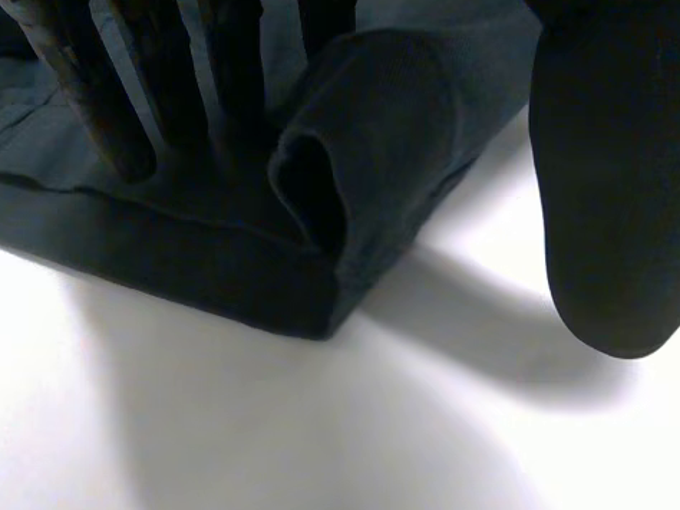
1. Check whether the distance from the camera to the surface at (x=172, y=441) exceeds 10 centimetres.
Yes
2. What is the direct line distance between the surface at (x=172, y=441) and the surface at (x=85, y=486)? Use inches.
1.5 inches
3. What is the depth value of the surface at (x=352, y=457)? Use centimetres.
22.0 centimetres
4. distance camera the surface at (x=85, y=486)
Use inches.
8.8 inches
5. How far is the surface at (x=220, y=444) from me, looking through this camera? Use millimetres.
229 millimetres
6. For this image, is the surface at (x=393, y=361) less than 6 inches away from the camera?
No
